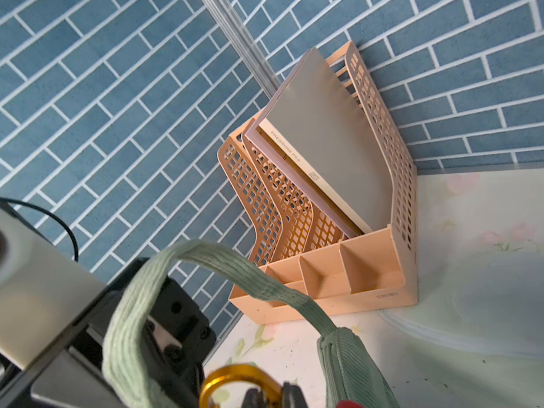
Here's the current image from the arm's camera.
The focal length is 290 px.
Order pixel (247, 192) and pixel (540, 371) by distance to the camera: which is closest?
Pixel (540, 371).

What distance is pixel (521, 393) from the camera at? [meters]
0.279 m.

How distant is pixel (540, 371) from pixel (383, 260)? [meters]
0.203 m.

Let me check the distance from pixel (247, 192) to pixel (121, 63). [meters]
0.354 m.

